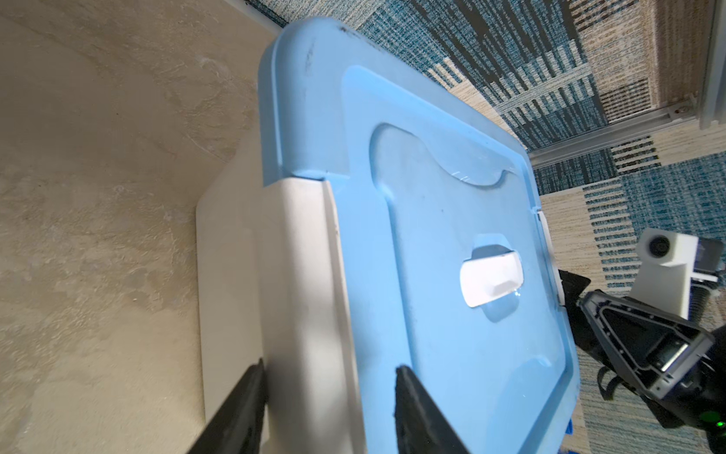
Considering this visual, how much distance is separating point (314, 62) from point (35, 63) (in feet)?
0.72

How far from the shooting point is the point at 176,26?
0.25m

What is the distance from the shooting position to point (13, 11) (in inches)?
6.53

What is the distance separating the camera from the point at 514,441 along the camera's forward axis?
18.6 centimetres

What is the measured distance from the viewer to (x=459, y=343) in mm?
160

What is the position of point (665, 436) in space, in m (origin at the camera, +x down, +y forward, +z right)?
(0.338, 0.583, 0.519)

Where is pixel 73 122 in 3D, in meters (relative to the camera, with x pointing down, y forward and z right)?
(-0.069, 0.182, -0.205)

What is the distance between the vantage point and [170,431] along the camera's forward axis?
0.20 meters

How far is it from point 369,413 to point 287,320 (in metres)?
0.05

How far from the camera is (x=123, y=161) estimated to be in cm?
20.1

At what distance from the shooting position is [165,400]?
0.20m

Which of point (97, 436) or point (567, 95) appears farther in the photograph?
point (567, 95)

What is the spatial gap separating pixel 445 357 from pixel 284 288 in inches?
3.85

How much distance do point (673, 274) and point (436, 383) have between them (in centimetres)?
30.9

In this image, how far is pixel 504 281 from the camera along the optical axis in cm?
21.7

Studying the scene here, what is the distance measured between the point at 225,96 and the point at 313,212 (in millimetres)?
250

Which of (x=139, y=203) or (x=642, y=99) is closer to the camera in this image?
(x=139, y=203)

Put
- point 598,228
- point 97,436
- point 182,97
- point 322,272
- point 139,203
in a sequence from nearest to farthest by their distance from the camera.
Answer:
point 322,272
point 97,436
point 139,203
point 182,97
point 598,228

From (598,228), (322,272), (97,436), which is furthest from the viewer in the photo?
(598,228)

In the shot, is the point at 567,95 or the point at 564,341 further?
the point at 567,95

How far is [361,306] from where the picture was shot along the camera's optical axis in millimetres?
112

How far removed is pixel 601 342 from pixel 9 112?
0.51m

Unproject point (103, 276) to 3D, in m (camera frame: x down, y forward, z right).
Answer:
(0.032, 0.182, -0.178)
